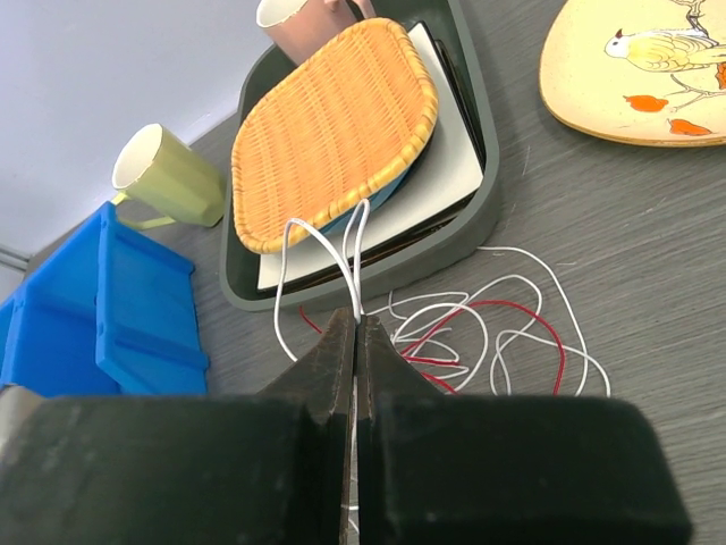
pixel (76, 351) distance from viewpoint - 48.9cm
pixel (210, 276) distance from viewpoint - 50.2cm
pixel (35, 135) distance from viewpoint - 66.3cm
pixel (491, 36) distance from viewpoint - 41.9cm
